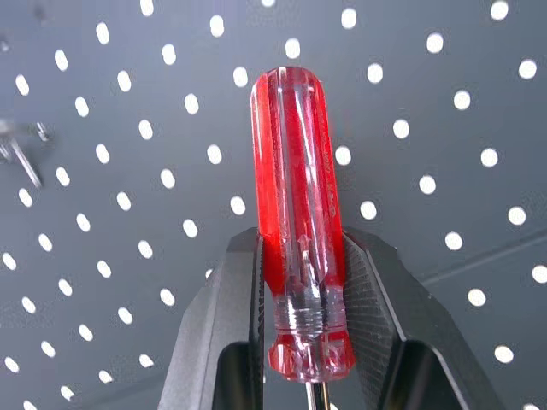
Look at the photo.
farther object (the spot at pixel [166, 223] | the screwdriver at [294, 188]): The spot at pixel [166, 223].
camera depth of the bare metal hook at [29, 170]: 141 mm.
camera range to the spot at pixel [43, 307]: 149 mm.
farther from camera (the spot at pixel [494, 21] vs the spot at pixel [273, 165]): The spot at pixel [494, 21].
